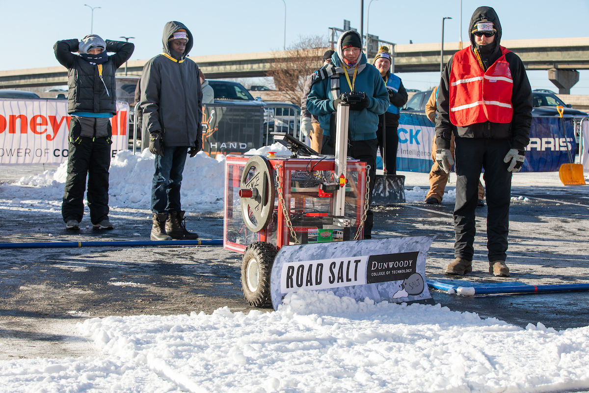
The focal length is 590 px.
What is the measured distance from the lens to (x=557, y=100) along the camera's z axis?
19.0m

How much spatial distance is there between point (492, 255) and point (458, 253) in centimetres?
27

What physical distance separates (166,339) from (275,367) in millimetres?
598

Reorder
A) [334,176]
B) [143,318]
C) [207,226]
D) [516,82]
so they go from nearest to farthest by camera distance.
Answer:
1. [143,318]
2. [334,176]
3. [516,82]
4. [207,226]

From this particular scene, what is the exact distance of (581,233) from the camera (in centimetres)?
679

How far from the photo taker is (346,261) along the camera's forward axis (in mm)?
3496

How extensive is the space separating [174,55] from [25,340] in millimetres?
3735

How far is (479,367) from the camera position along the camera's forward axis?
248cm

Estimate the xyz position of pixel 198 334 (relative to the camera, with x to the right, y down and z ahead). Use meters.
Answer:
(-0.47, 0.68, 2.86)

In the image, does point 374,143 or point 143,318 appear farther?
point 374,143

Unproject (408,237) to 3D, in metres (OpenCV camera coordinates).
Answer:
(0.72, 0.26, 3.69)

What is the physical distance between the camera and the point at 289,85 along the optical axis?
2270 inches

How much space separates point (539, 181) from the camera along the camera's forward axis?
14.0m

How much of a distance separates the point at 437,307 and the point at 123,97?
1414 centimetres

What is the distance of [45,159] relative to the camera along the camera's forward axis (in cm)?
1046

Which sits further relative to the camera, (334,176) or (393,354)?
(334,176)

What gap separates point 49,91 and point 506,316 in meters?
37.2

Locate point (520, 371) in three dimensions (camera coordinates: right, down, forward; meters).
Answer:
(0.96, 0.74, 2.49)

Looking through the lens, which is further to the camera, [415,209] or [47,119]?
[47,119]

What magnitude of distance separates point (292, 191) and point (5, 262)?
2467 millimetres

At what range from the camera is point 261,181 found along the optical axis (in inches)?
151

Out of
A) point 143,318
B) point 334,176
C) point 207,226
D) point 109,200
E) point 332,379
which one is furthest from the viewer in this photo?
point 109,200

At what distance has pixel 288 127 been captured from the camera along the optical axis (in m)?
15.4
